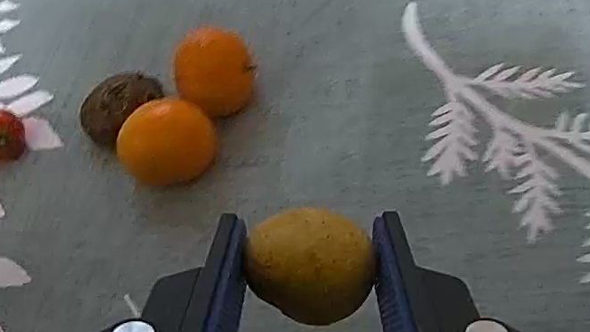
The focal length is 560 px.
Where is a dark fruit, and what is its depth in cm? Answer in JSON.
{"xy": [116, 97], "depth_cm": 24.9}
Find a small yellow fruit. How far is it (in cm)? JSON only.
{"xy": [306, 260], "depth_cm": 10.6}
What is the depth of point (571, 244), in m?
0.17
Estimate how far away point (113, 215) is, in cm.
22.4
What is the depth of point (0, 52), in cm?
33.8
